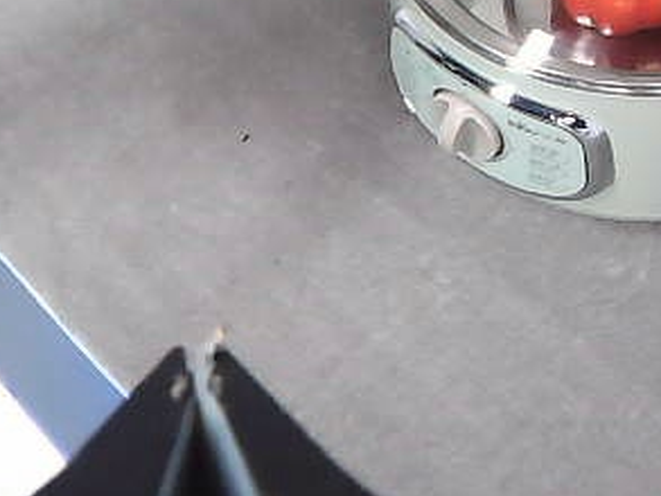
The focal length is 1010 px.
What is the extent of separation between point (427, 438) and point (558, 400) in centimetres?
6.3

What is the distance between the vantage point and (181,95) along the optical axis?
61.1 cm

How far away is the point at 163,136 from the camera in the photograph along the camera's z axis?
60.2cm

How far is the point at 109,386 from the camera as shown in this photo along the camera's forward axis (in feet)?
1.800

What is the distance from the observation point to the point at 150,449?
10.0 centimetres

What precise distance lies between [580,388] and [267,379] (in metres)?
0.151

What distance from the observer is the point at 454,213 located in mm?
550

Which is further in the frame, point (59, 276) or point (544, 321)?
point (59, 276)

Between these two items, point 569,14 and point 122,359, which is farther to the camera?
point 122,359

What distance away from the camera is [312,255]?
555mm

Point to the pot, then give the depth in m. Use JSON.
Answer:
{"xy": [655, 113], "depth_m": 0.418}

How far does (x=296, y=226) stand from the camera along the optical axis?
56.3 centimetres

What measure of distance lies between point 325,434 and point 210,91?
8.65 inches

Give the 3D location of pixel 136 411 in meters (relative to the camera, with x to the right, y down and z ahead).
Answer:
(-0.020, 0.017, 0.107)

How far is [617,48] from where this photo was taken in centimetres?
50.0

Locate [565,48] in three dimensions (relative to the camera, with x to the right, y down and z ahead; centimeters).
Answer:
(11.5, -9.9, 51.6)

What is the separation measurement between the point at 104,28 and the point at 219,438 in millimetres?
577

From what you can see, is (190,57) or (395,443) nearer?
(395,443)
